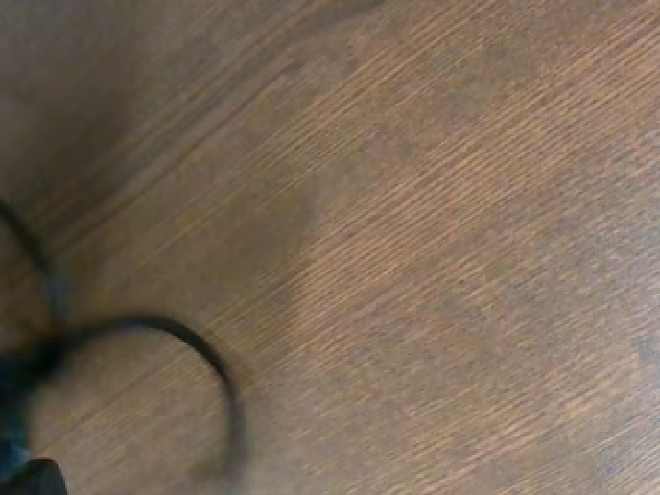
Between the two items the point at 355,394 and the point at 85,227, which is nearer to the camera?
the point at 355,394

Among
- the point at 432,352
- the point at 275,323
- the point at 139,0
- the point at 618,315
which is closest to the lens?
the point at 618,315

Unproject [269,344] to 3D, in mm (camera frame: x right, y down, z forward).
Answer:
(-26, 43, 278)

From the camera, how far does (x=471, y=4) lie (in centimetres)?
25.1

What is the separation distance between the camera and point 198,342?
0.289 m

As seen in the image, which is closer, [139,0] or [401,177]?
[401,177]

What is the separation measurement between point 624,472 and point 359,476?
0.353 feet

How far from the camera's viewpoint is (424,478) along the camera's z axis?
0.256 meters

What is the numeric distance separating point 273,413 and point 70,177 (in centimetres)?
15.0

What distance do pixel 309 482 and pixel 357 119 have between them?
0.159 m

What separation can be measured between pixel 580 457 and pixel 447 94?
0.509ft

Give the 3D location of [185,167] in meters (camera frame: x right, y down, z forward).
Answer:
(-0.065, -0.036, 0.291)

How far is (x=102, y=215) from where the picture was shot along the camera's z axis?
0.998 ft

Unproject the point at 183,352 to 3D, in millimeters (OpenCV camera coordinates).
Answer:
(-67, 49, 291)

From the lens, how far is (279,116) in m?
0.277

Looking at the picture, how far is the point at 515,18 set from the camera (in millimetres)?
246

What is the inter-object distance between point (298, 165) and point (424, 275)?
73 millimetres

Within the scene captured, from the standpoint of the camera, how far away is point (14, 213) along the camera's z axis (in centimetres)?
32.0

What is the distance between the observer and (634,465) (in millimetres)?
231

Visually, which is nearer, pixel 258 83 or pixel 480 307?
pixel 480 307

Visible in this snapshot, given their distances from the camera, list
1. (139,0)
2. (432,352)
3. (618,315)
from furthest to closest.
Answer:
(139,0)
(432,352)
(618,315)

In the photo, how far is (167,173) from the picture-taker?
29.4 cm

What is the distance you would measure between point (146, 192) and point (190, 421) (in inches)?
4.24
